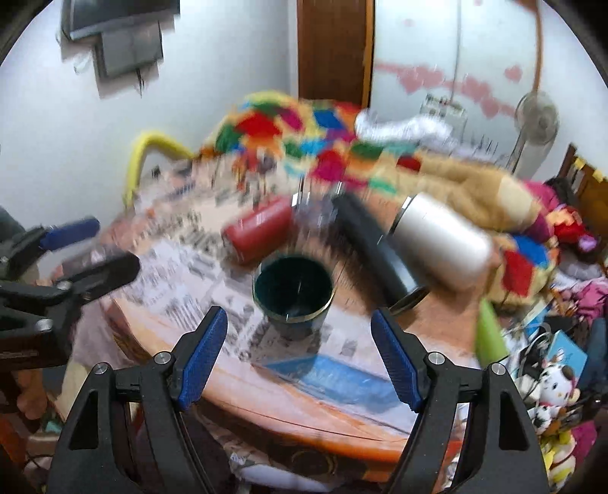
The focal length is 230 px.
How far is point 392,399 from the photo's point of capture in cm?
19.6

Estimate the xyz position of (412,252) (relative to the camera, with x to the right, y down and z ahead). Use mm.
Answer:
(155, 1, 286)

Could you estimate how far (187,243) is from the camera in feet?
1.187

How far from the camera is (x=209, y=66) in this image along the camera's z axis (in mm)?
1215

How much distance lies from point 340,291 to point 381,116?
6.570 ft

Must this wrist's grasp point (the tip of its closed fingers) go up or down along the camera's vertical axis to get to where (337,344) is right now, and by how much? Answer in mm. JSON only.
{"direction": "down", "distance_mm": 67}

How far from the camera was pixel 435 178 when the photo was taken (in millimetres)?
572

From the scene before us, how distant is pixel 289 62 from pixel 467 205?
2699 millimetres

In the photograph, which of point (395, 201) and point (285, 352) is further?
point (395, 201)

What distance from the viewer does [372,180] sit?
61.3 centimetres

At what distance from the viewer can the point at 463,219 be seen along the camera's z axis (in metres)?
0.495

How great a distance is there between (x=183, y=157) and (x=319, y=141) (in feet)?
3.419

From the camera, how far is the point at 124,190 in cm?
103.5

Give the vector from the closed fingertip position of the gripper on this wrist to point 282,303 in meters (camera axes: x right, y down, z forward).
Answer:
(-0.016, 0.017, 0.109)

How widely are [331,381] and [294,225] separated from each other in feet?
0.587

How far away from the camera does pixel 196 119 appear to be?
135.4cm

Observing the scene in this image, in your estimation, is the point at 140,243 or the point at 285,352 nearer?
the point at 285,352

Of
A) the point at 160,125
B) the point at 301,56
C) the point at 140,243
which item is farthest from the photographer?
the point at 301,56

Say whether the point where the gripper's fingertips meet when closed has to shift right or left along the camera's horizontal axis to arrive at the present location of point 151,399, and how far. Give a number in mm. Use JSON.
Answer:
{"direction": "left", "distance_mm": 51}

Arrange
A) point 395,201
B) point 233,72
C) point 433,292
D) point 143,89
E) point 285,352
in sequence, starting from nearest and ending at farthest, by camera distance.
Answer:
point 285,352
point 433,292
point 395,201
point 143,89
point 233,72

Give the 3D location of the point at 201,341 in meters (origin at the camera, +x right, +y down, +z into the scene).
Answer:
(-0.040, 0.038, 0.089)

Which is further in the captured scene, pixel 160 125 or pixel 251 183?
pixel 160 125

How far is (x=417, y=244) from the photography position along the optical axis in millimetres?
272

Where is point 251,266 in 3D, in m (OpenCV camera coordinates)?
(-0.062, 0.021, 0.322)

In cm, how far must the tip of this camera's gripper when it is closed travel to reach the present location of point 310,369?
13.4

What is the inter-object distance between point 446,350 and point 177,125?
1675 millimetres

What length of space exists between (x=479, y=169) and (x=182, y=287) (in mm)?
754
